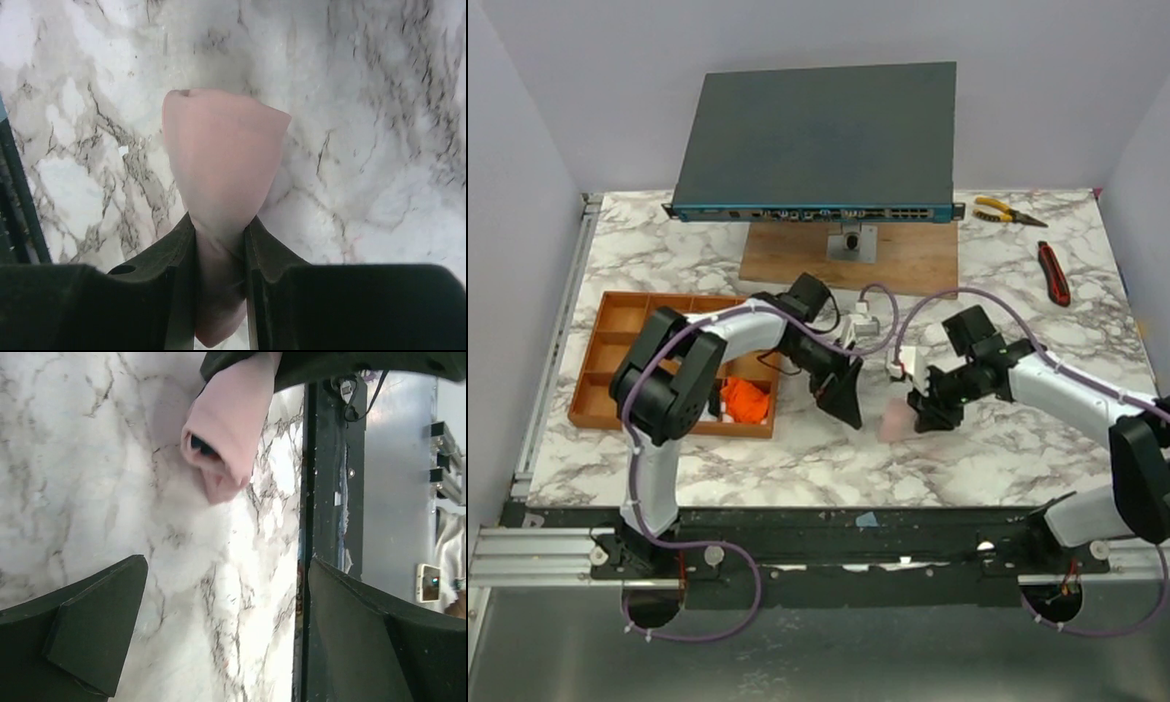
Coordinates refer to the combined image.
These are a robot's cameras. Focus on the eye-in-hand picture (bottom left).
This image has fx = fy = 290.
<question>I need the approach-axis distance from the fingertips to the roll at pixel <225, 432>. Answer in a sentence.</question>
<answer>The forward offset of the roll at pixel <225, 432> from the gripper's fingertips along the tool axis is 3.5 centimeters.</answer>
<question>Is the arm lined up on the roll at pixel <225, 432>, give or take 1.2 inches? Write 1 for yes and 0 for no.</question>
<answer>0</answer>
